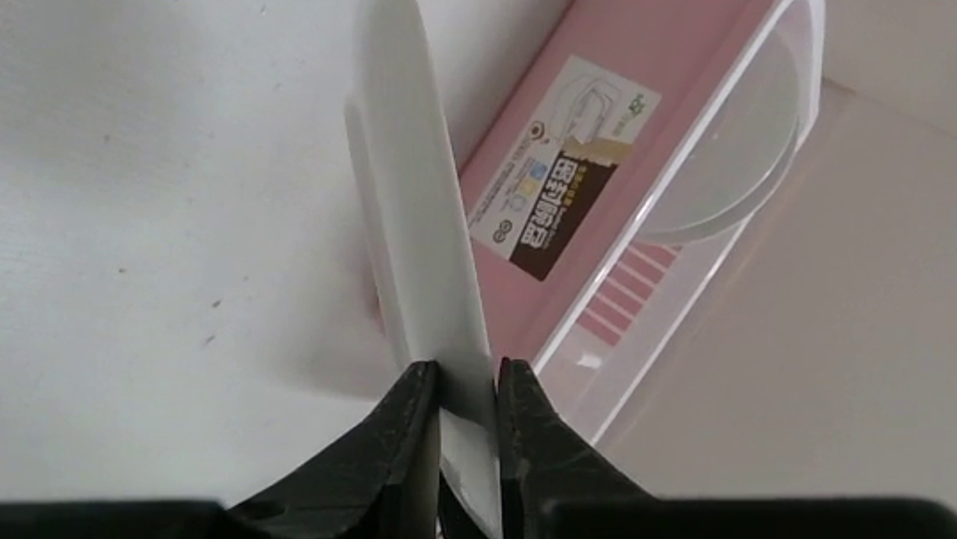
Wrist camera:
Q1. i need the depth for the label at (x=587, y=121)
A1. 48.3 cm.

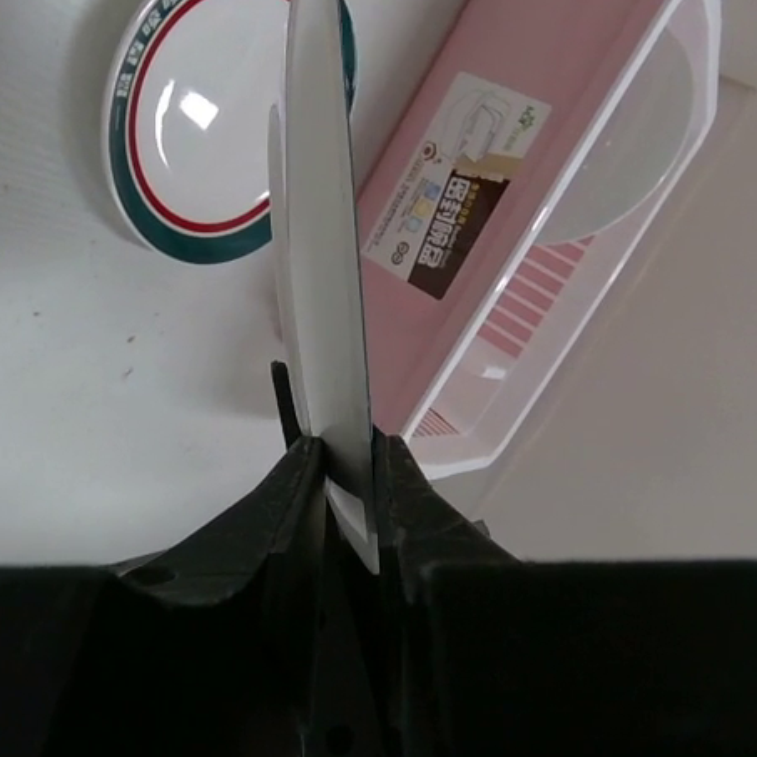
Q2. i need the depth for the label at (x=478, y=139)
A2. 45.6 cm.

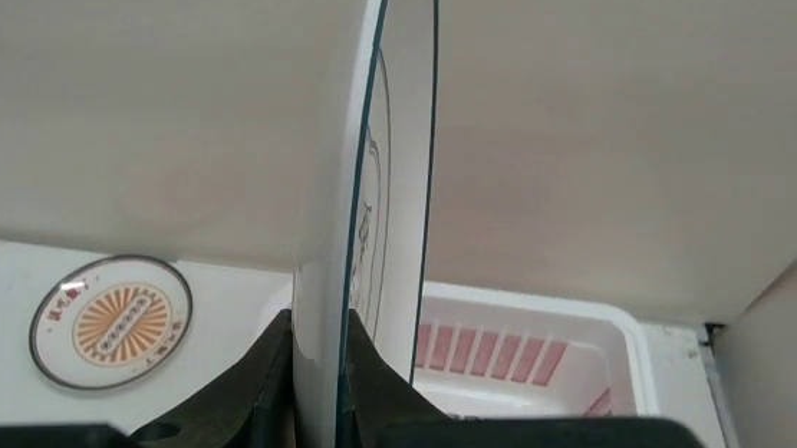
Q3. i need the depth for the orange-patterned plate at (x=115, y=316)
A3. 64.4 cm.

